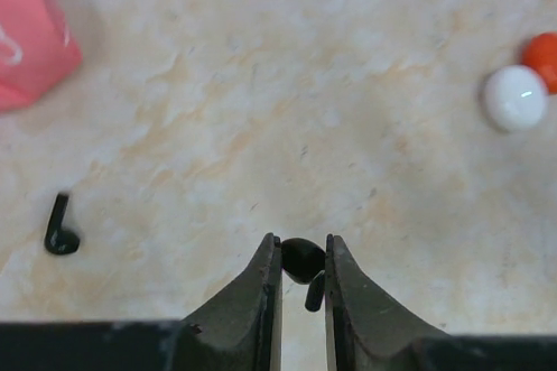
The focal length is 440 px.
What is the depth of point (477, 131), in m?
0.32
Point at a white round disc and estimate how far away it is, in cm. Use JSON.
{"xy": [516, 92], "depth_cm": 31.4}
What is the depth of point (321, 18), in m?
0.29
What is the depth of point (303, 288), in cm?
26.6
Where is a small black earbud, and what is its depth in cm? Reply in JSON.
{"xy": [63, 241], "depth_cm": 22.0}
